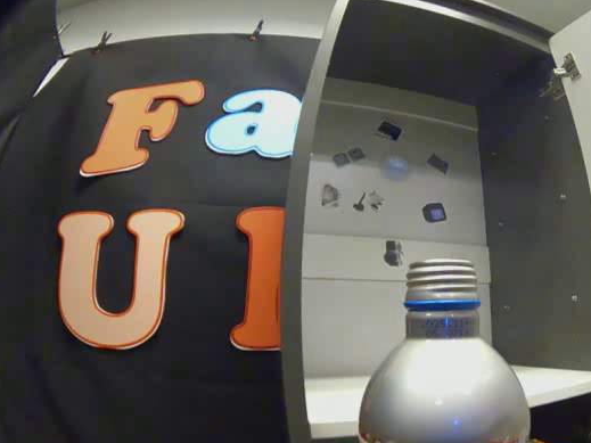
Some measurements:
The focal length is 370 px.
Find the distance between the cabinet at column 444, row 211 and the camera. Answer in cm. It's about 60.9 cm away.
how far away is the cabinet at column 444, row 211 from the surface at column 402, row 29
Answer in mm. I'd say 374 mm.
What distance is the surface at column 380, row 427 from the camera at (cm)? 9.7 cm or so.
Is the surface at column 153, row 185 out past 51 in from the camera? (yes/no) no
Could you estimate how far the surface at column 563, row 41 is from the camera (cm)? Roughly 40.6 cm from the viewpoint.
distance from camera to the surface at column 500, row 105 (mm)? About 600 mm.
